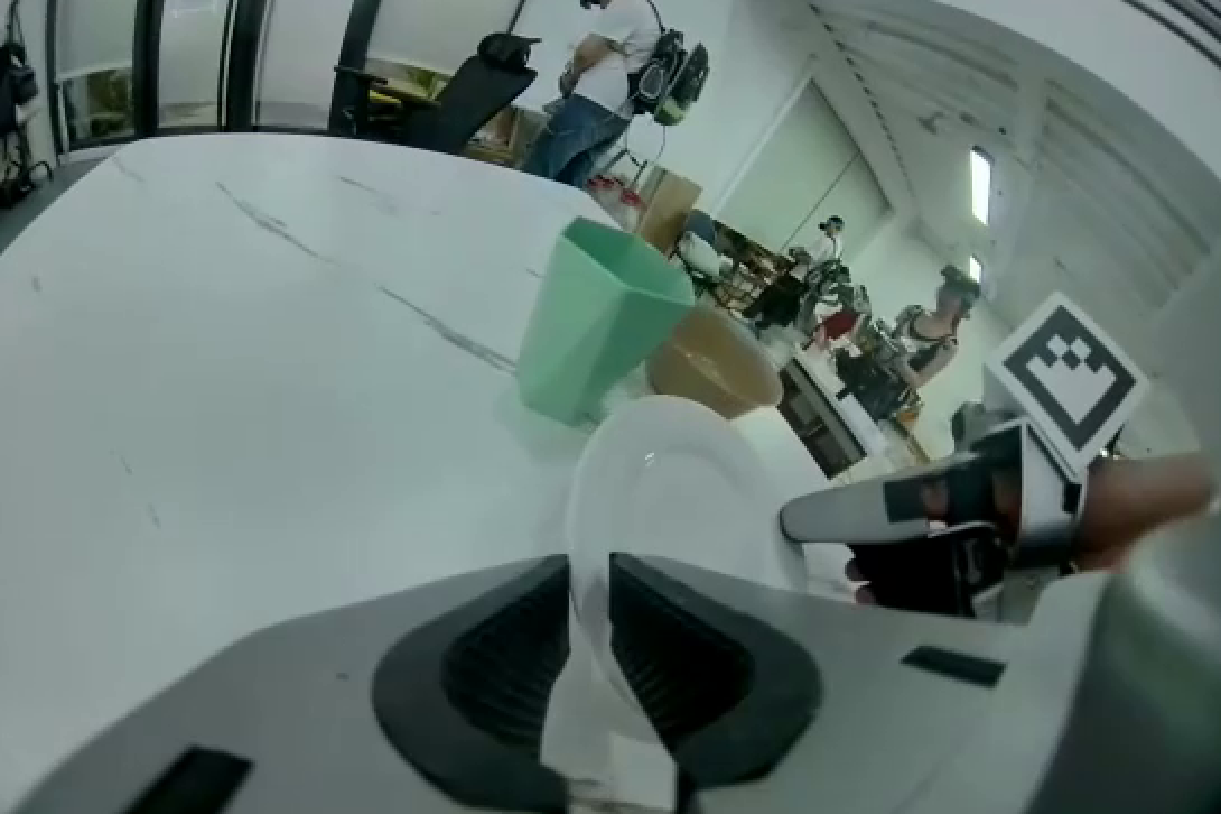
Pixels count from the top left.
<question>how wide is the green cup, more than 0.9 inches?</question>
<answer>Yes</answer>
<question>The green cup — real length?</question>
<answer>4.2 inches</answer>
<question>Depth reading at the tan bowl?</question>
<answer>11.1 inches</answer>
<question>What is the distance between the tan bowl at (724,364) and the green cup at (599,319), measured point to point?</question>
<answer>7.4 inches</answer>
